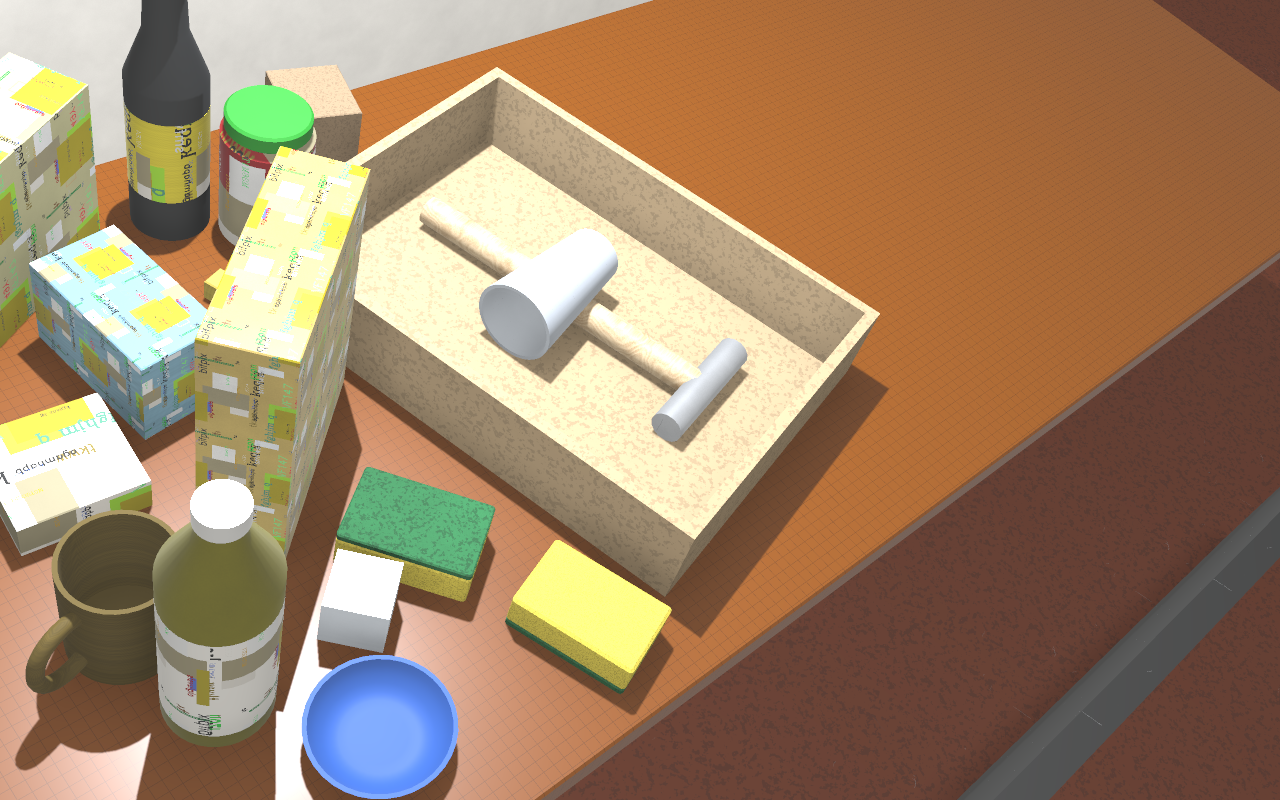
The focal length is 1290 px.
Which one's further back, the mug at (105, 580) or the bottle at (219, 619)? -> The mug is farther.
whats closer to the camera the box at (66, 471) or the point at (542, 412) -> It looks like the box at (66, 471) is nearer.
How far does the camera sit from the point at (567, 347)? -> Somewhere near 1.045 m.
